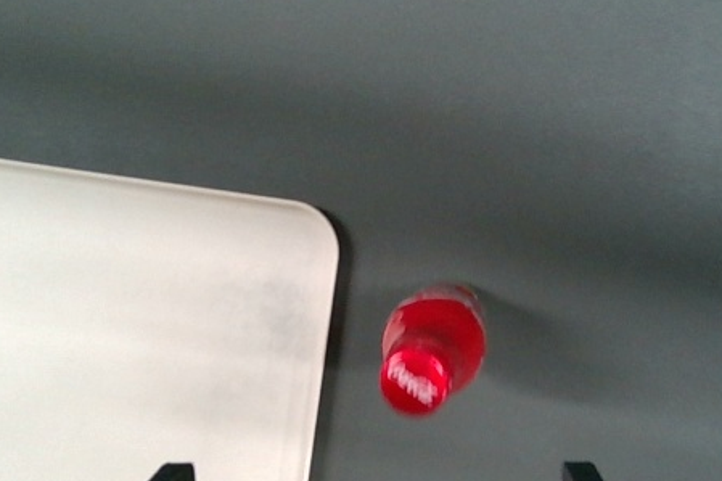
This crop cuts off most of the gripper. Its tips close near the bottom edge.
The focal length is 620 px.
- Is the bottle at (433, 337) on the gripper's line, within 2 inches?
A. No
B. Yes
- B.
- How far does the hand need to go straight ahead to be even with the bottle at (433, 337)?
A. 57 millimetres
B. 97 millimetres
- B.
